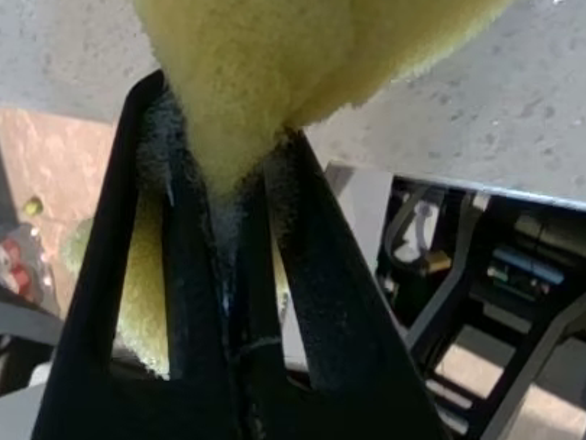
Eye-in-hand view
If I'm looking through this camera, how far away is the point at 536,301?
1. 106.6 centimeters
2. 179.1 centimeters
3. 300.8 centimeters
1
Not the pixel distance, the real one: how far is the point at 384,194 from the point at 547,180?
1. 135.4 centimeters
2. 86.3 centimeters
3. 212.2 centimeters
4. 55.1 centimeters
2
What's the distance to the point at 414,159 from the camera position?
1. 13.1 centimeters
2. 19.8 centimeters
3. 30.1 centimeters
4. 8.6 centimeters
3
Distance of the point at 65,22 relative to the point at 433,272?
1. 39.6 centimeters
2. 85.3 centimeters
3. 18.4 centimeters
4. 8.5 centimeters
2
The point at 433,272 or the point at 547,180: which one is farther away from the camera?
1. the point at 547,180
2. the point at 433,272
2
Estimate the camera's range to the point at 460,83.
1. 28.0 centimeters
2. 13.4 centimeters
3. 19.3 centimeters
1
